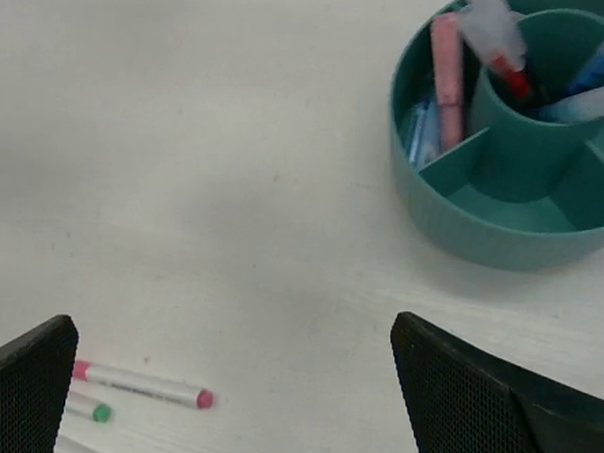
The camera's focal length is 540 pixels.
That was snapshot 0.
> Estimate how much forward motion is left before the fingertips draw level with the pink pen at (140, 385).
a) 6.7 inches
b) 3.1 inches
b)
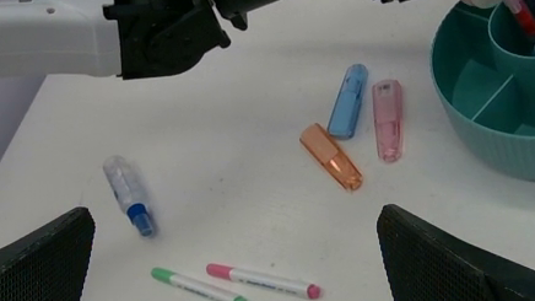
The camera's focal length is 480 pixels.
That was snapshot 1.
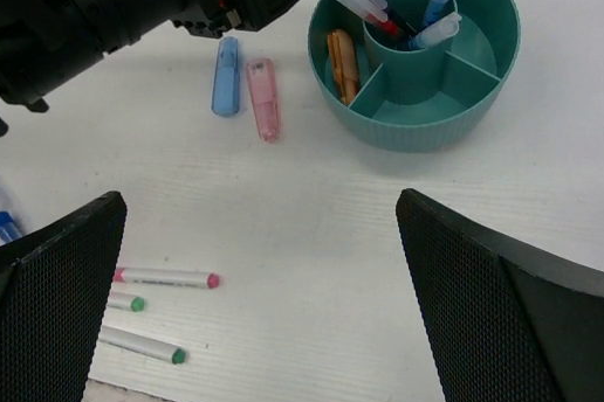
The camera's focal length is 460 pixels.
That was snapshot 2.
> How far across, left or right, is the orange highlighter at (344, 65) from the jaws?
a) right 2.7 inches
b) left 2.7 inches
a)
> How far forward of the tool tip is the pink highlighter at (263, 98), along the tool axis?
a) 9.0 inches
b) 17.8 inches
a)
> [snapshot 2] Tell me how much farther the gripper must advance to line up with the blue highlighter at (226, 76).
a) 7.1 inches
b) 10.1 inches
b)
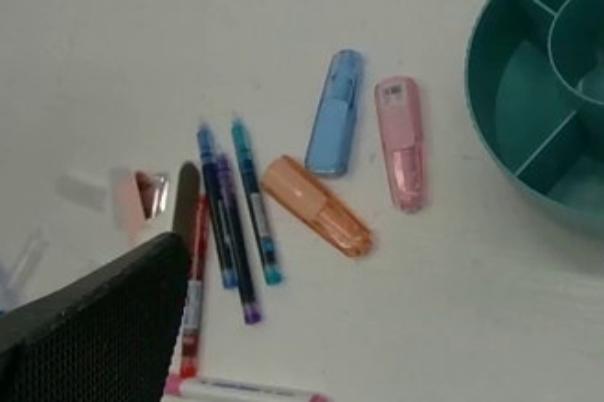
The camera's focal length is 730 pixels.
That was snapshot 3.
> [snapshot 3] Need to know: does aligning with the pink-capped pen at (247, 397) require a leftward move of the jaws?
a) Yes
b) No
a)
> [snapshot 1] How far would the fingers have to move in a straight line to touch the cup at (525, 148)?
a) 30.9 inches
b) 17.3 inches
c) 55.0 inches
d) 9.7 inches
d)
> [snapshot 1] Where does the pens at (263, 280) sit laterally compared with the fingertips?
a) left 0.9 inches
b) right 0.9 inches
b)
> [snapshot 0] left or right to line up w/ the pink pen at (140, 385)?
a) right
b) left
b)
